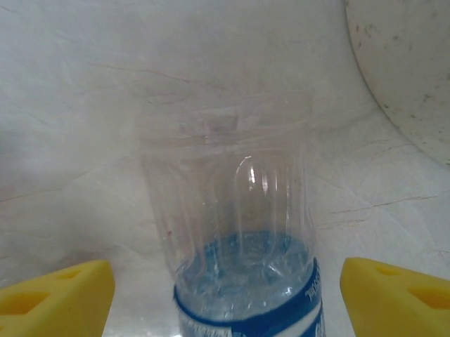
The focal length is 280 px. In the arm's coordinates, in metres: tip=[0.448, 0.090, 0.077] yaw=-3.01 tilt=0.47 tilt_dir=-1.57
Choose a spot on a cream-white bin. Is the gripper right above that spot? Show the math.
Cream-white bin: at (408, 70)
Spot straight below the gripper: (218, 233)
Error right in the image ≈ 0.082 m
Error up in the image ≈ 0.077 m
Image right, in the arm's axes = (cos(yaw), sin(yaw)) = (cos(-3.01), sin(-3.01)) = (-0.991, -0.131)
Image up, in the arm's axes = (-sin(yaw), cos(yaw)) = (0.131, -0.991)
Move = error right × image right + error up × image up = 0.082 × (-0.991, -0.131) + 0.077 × (0.131, -0.991) = (-0.071, -0.087) m
Goal = tip + move = (0.448, 0.090) + (-0.071, -0.087) = (0.377, 0.003) m
Length of the move = √((-0.071)² + (-0.087)²) = 0.112 m
Lined up (within 0.02 m)? 0.112 ≥ 0.02, so no
